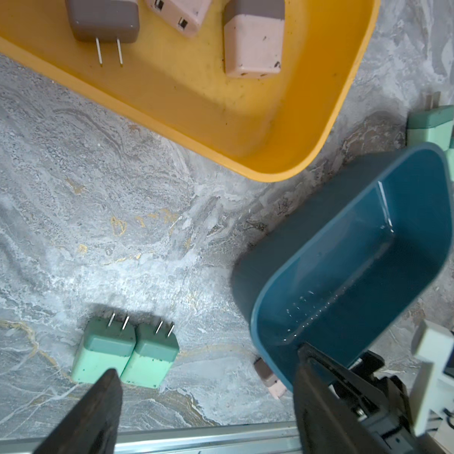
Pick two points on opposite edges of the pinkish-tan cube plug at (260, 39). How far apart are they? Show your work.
True size ≈ 4.4 cm
Endpoints: (224, 39), (283, 39)
Size in pixels = 283 - 224 = 59 px
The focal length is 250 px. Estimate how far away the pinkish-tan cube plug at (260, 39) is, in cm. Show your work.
Depth = focal length · true size / size in pixels = 250 · 4.4 / 59 = 18.6 cm
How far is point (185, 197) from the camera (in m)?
0.227
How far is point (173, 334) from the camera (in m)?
0.253
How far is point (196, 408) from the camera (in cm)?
29.9
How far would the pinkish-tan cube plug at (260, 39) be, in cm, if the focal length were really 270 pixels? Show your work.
Depth = focal length · true size / size in pixels = 270 · 4.4 / 59 = 20.1 cm
